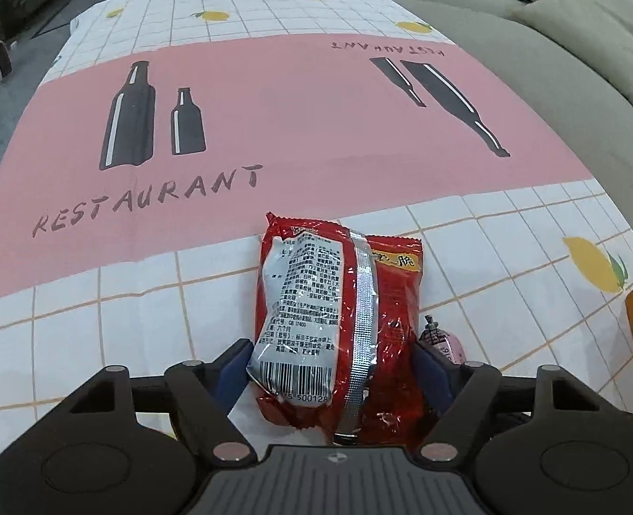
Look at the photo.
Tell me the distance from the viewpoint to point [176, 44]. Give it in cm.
32.6
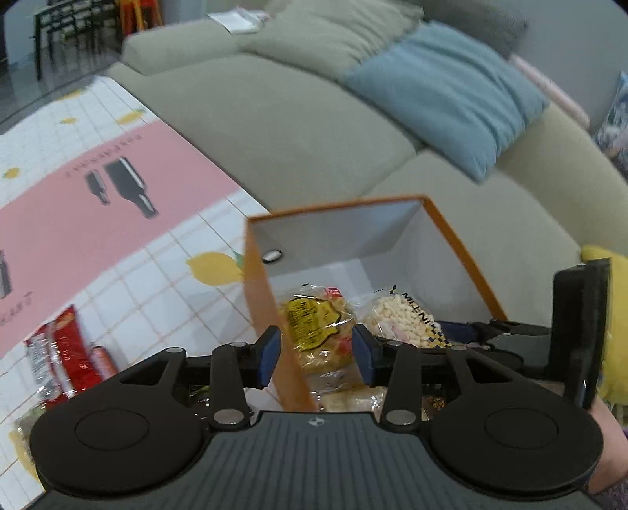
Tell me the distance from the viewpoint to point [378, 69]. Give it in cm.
59.0
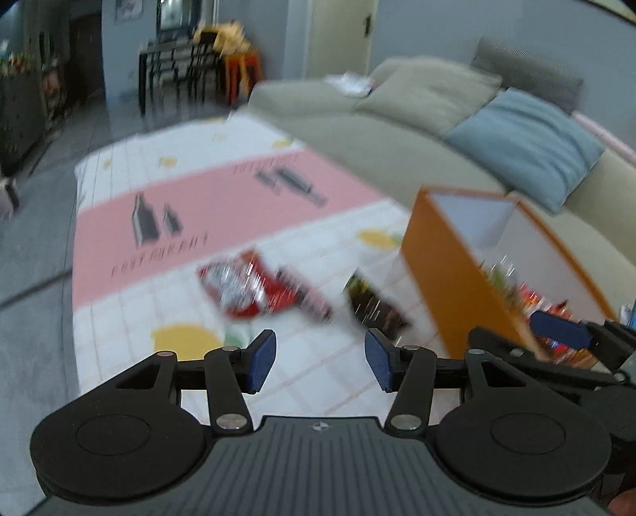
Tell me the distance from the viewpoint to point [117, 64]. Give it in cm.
279.0
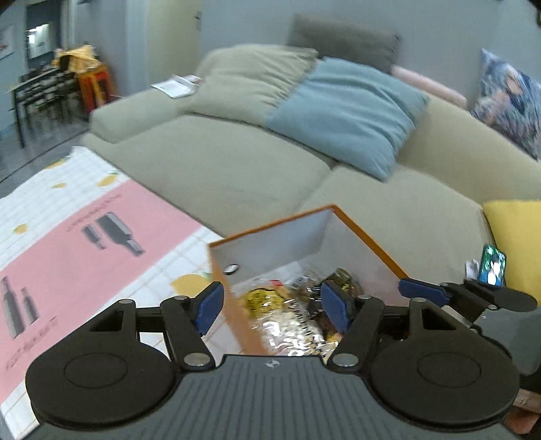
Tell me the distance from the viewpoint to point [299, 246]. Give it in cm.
40.3
